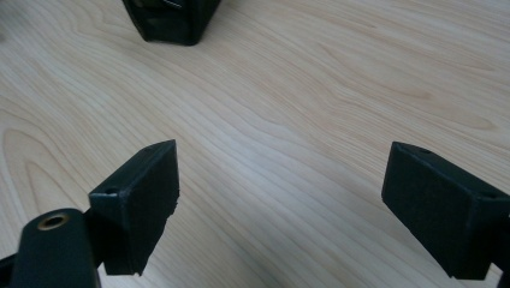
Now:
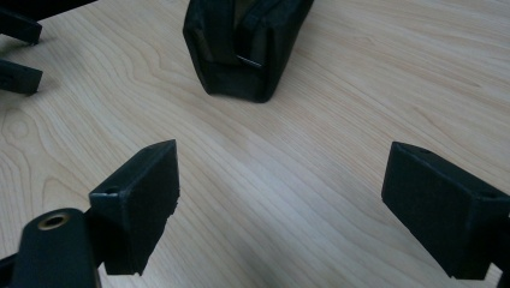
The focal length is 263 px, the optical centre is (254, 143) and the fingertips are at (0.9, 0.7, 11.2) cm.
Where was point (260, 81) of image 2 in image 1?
[186, 24]
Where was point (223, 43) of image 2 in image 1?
out of view
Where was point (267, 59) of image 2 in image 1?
[187, 1]
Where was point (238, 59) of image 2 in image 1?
[162, 2]
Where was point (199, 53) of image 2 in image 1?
[130, 1]
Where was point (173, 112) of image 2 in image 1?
[113, 56]
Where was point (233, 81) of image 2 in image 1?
[164, 26]
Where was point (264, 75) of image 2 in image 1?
[187, 17]
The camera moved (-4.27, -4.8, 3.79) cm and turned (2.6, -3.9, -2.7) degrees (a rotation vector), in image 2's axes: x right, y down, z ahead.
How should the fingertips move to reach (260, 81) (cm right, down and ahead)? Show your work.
Same point in image 1: (186, 24)
Lens distortion: small
With the camera's turn undone = (186, 24) rotated by (-2.6, 3.9, 2.7) degrees = (211, 37)
Disparity in x = 211 - 260 = -49 px
Pixels from centre = 211 - 254 = -43 px
Depth = (focal length · move right - pixels from centre · move ahead) / disparity = (263 · (-4.27) - (-43) · 3.79) / (-49) = (-1123.01 - (-162.97)) / (-49) = -960.04 / (-49) = 19.6 cm
Right of the camera = (x - centre x) · depth / focal length = (260 - 254) · 19.6 / 263 = 0.4 cm
Down from the camera = (y - centre y) · depth / focal length = (81 - 143) · 19.6 / 263 = -4.6 cm
Offset = (right, down, depth) - fingertips = (0.4, -4.6, 19.6) - (0.9, 0.7, 11.2) = (-0.5, -5.3, 8.4) cm
Between the fingers? no
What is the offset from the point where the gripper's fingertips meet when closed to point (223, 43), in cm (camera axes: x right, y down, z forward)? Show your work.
Same point in image 1: out of view, so can't triangulate
Depth ≈ 16.3 cm
Right of the camera = (x - centre x) · depth / focal length = (223 - 254) · 16.3 / 263 = -1.9 cm
Down from the camera = (y - centre y) · depth / focal length = (43 - 143) · 16.3 / 263 = -6.2 cm
Offset = (right, down, depth) - fingertips = (-1.9, -6.2, 16.3) - (0.9, 0.7, 11.2) = (-2.8, -6.9, 5.1) cm
Between the fingers? no
